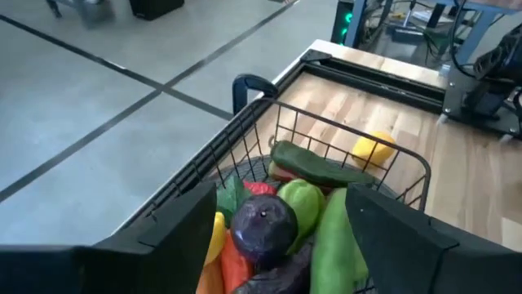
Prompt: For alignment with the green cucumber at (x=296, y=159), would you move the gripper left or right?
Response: Should be right.

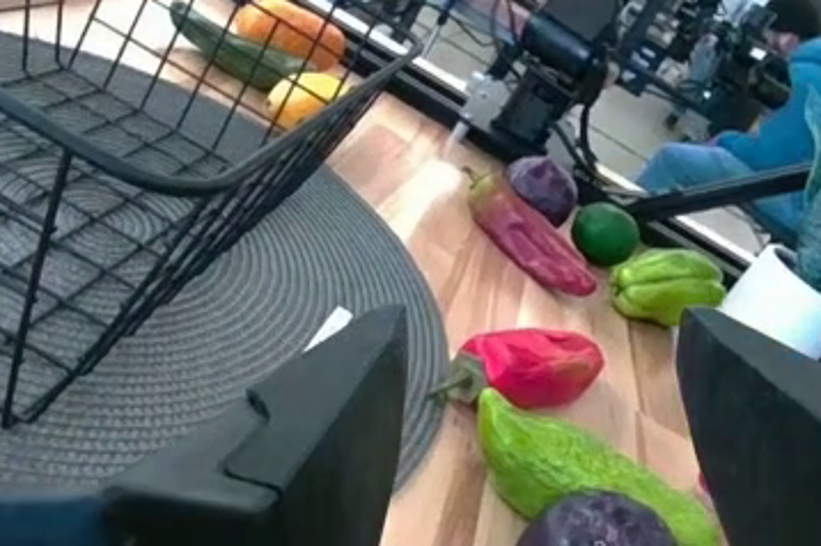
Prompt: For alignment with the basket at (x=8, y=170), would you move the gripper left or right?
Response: Should be left.

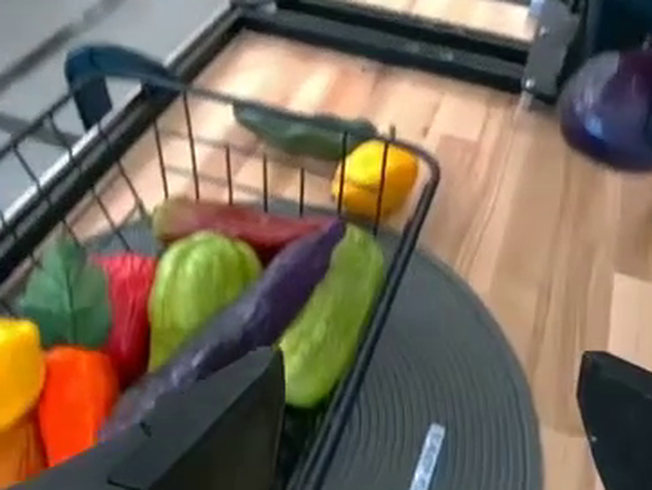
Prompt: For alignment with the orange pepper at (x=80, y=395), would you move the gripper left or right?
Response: Should be left.

